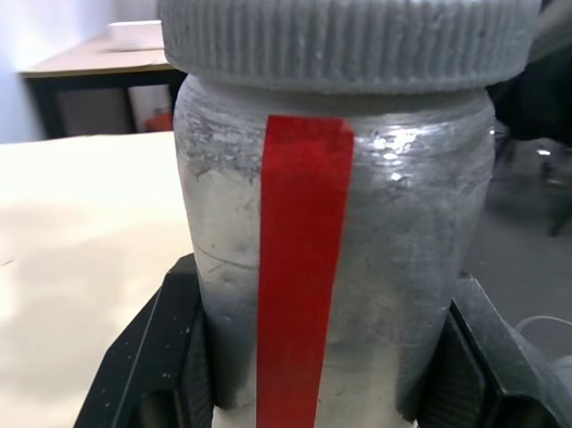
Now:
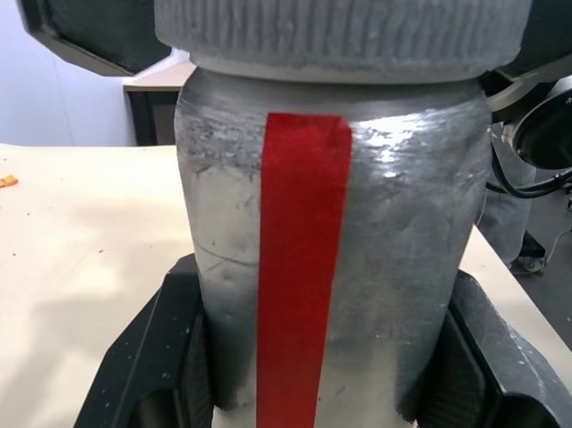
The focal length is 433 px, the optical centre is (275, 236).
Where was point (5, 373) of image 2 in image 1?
out of view
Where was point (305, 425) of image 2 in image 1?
on the gripper
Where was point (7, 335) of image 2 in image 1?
out of view
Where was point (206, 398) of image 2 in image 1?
on the gripper
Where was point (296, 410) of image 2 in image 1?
on the gripper
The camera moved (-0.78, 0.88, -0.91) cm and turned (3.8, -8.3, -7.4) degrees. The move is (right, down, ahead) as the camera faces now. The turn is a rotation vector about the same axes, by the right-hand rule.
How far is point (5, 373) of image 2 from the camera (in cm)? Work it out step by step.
Match in image 1: out of view, so can't triangulate
Estimated depth ≈ 30.0 cm
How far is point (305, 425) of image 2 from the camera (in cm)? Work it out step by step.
Match in image 1: it moves with the camera, so can't triangulate
Estimated depth ≈ 7.0 cm
